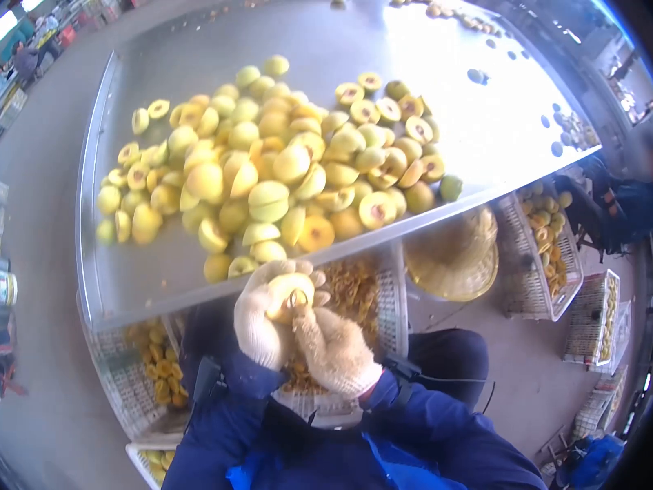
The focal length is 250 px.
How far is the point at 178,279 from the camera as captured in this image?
16.31 inches

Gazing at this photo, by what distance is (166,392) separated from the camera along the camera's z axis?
66.3cm

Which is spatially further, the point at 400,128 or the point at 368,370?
the point at 400,128

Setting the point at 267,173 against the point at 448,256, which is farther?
the point at 448,256

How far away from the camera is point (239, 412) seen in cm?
27.2

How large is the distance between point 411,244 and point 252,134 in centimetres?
42.3

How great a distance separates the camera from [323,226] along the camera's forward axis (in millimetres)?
434

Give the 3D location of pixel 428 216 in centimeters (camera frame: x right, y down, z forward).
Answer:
(18.6, -5.0, 43.0)

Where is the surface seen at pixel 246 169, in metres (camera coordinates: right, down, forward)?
(-0.131, -0.124, 0.386)

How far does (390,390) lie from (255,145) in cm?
44.7

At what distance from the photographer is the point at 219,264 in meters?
0.40

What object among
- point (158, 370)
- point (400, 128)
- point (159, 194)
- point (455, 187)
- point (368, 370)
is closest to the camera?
point (368, 370)

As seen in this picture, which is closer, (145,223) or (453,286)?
(145,223)

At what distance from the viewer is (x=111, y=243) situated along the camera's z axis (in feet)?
1.34

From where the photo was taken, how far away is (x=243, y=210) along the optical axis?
408 millimetres

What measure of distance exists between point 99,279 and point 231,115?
476mm

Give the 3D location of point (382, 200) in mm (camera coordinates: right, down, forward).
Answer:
(99, -77, 432)

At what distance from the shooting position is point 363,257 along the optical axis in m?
0.70

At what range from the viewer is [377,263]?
0.73 meters

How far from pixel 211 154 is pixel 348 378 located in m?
0.41

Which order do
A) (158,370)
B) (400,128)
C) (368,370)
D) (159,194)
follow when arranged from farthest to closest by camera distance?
(158,370) > (400,128) > (159,194) > (368,370)

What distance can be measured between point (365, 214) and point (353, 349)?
227 mm

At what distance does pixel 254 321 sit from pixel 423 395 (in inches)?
10.20
